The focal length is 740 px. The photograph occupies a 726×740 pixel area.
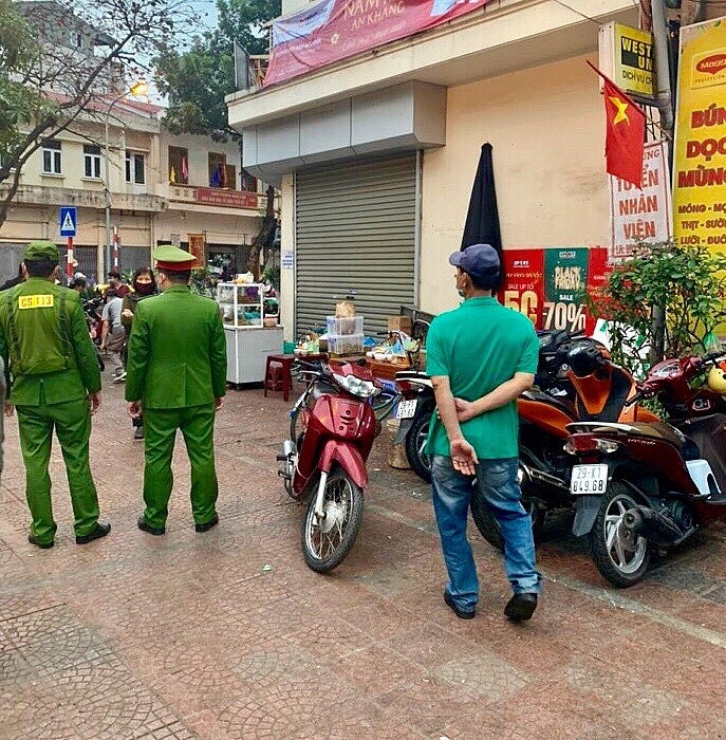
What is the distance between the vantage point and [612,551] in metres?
3.92

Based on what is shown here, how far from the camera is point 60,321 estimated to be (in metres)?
4.45

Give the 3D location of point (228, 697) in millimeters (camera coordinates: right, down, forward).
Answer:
(-537, 1308, 2947)

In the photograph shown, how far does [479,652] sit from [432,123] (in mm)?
7439

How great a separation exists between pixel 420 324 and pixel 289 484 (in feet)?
12.9

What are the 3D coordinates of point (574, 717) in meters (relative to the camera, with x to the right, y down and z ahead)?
(0.81, 1.33, 2.82)

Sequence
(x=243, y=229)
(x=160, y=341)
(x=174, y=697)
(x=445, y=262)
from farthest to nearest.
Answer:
1. (x=243, y=229)
2. (x=445, y=262)
3. (x=160, y=341)
4. (x=174, y=697)

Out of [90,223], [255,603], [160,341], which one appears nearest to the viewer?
[255,603]

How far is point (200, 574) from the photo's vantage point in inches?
164

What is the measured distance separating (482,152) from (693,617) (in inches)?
256

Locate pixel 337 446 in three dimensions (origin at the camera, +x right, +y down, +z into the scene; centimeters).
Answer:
(-15, 44, 425)

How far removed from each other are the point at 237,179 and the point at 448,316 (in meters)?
31.7

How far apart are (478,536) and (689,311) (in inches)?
82.9

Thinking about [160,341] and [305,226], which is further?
[305,226]

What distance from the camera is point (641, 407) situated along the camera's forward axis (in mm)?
4402

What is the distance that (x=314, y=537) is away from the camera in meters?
4.32

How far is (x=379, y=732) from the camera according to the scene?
2.73 metres

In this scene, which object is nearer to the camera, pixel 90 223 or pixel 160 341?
pixel 160 341

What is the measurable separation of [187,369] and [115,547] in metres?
1.18

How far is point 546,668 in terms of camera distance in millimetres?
3168

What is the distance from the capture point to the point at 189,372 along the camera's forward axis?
4625 mm

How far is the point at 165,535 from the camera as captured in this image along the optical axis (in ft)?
15.6
